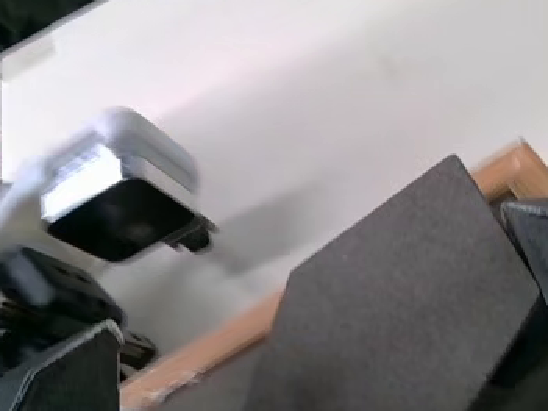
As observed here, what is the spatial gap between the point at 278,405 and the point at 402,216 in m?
0.048

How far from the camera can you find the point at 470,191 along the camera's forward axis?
11.6 cm

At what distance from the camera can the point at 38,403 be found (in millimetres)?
76

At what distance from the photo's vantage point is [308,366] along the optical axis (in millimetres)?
111

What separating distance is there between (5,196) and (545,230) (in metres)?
0.194

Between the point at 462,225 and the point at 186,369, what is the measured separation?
0.082 metres

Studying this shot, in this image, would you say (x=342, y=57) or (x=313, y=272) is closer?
(x=313, y=272)

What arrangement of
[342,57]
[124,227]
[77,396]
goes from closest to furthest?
1. [77,396]
2. [124,227]
3. [342,57]

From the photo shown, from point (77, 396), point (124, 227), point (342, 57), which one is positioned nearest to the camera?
point (77, 396)

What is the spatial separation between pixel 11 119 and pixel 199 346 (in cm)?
38.0

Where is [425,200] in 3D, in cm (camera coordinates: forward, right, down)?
(11.0, 2.7, -0.1)

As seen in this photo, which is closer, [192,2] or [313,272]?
[313,272]

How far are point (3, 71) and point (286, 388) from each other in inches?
19.86

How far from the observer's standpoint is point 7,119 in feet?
1.581

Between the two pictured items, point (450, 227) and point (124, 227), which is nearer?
point (450, 227)

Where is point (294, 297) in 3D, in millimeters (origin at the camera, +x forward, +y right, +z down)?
(109, 4, 17)

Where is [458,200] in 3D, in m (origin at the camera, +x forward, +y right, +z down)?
(0.116, 0.034, -0.001)

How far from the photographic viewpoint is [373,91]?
1.163 ft

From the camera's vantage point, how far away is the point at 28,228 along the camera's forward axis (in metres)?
0.222

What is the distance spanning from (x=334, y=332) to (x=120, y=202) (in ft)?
0.394

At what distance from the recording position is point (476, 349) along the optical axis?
10.9 cm

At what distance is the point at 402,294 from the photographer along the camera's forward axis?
10.7 cm

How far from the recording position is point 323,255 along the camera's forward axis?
0.109 m
